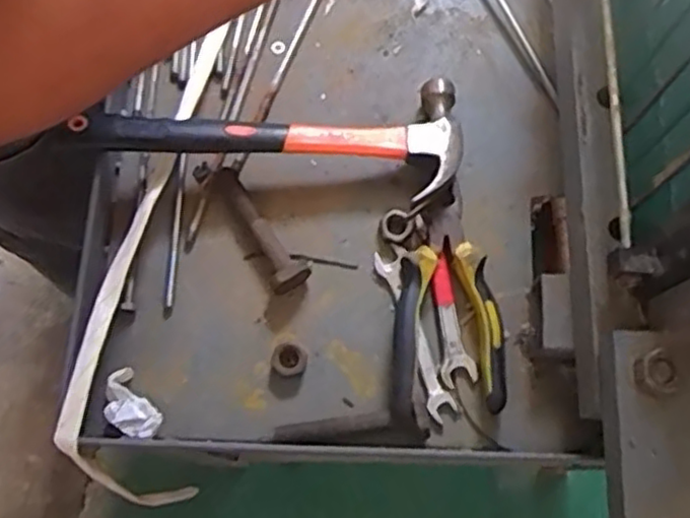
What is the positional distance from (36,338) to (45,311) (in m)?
0.057

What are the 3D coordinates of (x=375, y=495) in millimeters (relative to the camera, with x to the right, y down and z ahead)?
(52, 394, 1185)

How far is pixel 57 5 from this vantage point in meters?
0.291

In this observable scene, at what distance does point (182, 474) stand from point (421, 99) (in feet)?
2.433

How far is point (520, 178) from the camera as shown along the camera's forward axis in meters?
0.611

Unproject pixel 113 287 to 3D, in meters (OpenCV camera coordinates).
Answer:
(-0.174, 0.022, 0.531)

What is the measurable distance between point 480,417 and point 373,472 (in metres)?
0.688

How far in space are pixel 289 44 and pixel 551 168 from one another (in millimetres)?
260

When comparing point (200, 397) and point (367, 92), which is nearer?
point (200, 397)

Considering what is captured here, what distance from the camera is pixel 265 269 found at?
580 millimetres

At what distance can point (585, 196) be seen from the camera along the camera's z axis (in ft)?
1.708

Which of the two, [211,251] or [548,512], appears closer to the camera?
[211,251]

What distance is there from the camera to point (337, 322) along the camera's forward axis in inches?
22.42

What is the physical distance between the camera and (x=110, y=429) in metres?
0.530

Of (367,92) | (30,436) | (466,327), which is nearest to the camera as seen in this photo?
(466,327)

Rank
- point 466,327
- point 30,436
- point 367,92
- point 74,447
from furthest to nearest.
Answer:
point 30,436 → point 367,92 → point 466,327 → point 74,447

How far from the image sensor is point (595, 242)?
509mm

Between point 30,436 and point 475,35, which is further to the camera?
point 30,436

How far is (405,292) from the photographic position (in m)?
0.551

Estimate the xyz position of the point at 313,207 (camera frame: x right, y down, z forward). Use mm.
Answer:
(-27, -43, 599)

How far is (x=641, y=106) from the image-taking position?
1.711 ft

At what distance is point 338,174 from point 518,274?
17.2 centimetres

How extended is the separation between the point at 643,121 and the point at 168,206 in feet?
1.245
